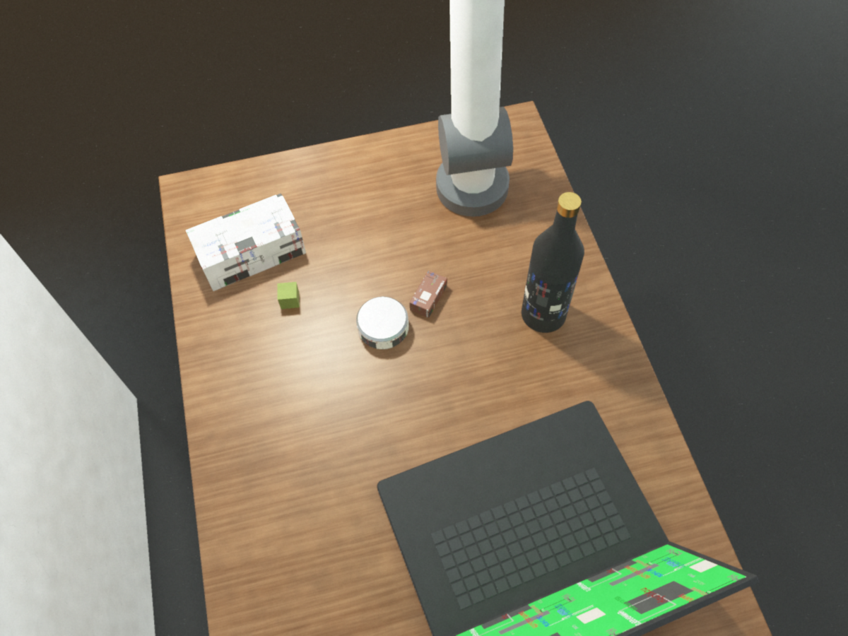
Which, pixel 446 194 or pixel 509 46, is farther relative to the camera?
pixel 509 46

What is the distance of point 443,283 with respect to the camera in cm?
131.5

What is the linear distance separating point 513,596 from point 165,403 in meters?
1.407

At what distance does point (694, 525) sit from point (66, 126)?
2.469 meters

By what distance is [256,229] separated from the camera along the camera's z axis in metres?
1.322

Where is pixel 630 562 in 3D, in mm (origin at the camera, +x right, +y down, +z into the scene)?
(286, 338, 1083)

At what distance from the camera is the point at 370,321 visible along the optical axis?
50.03 inches

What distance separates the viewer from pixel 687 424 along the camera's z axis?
83.94 inches

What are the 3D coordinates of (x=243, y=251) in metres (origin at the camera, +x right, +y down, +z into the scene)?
(-0.300, -0.111, 1.300)

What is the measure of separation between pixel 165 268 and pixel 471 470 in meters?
1.568

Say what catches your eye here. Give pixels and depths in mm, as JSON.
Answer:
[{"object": "block", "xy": [288, 295], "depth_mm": 1301}]

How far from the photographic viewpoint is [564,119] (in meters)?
2.693

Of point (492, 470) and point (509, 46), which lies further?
point (509, 46)

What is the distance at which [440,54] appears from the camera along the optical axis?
2862 millimetres

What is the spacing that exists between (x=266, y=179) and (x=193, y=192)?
136 millimetres

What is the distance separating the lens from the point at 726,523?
78.63 inches

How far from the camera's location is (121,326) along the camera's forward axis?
7.592 ft

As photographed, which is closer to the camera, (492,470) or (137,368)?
(492,470)
